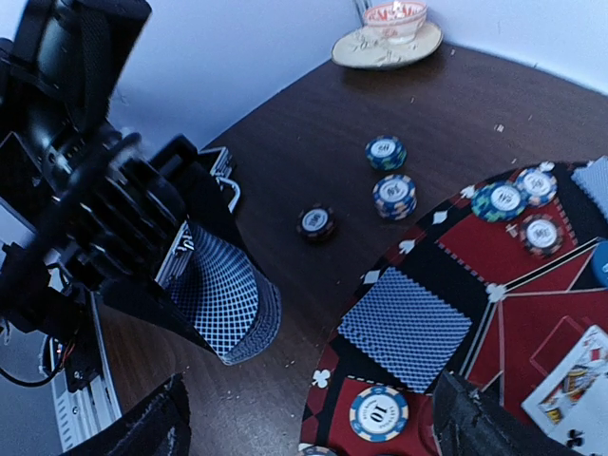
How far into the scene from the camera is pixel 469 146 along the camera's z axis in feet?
1.03

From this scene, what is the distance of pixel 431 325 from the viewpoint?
8.82 inches

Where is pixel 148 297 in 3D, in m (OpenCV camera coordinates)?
(-0.082, 0.037, 0.148)

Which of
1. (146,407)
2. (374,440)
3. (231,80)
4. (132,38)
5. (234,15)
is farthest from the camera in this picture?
(231,80)

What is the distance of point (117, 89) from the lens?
0.43 m

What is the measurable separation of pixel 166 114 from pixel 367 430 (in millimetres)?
543

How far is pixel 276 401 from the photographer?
233 millimetres

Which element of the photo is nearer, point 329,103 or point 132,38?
point 132,38

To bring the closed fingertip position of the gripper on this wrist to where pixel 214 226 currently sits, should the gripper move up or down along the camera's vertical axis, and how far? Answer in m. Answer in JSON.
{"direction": "up", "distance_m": 0.054}

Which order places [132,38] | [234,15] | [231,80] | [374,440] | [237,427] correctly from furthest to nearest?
[231,80] > [234,15] > [237,427] > [374,440] > [132,38]

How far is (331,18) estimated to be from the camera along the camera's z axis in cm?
57.4

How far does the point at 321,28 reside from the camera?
0.57 m

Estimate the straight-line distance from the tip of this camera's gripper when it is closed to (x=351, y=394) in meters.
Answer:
0.14

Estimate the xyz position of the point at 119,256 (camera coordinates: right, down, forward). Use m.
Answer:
(-0.086, 0.014, 0.129)

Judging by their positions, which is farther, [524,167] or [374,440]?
[524,167]

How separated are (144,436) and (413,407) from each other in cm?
18.8

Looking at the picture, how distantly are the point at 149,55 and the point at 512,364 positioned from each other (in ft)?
1.99

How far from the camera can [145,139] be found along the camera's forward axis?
1.663 feet

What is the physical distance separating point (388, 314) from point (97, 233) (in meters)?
0.21

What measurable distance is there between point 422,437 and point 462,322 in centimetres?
8.9

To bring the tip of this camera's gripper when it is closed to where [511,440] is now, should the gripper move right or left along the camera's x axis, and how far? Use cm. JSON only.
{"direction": "right", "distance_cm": 4.4}

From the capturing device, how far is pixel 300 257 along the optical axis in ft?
1.01

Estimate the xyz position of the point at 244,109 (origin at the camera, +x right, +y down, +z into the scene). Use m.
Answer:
(-0.122, -0.222, 0.583)

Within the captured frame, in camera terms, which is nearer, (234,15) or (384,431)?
(384,431)

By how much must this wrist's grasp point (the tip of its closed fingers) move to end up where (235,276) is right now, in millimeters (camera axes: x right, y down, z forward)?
(-39, -28, 67)

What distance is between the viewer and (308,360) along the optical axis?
0.25 meters

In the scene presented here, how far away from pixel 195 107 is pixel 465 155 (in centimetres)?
44.9
